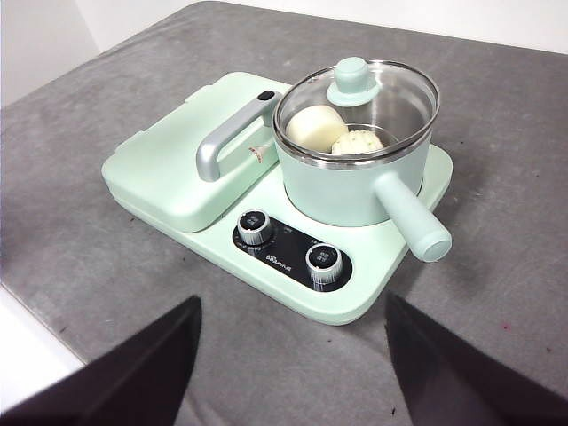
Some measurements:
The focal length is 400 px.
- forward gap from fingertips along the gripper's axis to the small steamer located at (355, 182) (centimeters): 23.8
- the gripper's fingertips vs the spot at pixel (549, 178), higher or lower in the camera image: lower
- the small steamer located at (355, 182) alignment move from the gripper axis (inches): 2.2 to the right / 1.3 down
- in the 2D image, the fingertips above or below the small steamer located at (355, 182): below
